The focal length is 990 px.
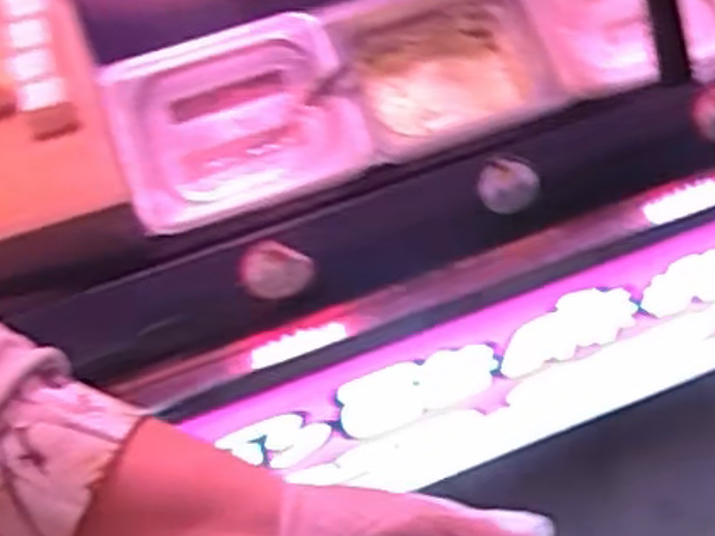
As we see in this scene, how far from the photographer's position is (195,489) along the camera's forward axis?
1.468ft

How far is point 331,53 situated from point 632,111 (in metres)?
0.254

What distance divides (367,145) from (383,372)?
0.207m

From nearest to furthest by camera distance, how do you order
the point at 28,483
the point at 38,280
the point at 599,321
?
1. the point at 28,483
2. the point at 38,280
3. the point at 599,321

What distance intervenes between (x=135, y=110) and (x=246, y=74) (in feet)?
0.306

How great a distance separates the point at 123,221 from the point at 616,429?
39.32 inches

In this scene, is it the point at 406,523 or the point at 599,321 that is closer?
the point at 406,523

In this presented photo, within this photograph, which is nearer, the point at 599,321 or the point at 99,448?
the point at 99,448

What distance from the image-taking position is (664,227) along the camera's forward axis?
801 millimetres

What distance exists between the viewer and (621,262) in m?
0.835

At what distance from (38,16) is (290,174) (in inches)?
9.00

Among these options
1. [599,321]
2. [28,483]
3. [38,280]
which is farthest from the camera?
[599,321]

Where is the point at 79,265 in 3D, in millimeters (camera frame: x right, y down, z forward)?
(-189, -3, 734)

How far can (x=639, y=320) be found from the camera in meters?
0.975

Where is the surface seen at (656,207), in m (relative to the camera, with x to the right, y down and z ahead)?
(0.242, -0.049, 0.772)

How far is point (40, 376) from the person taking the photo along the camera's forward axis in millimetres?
467

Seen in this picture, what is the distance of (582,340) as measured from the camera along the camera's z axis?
96.9 centimetres

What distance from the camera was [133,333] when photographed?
76.2 centimetres

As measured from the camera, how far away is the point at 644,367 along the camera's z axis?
1210 millimetres

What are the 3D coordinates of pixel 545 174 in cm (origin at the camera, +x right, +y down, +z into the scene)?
(14.7, -7.3, 75.5)

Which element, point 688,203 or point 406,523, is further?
point 688,203

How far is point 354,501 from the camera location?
467mm

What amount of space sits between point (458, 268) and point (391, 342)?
8.1cm
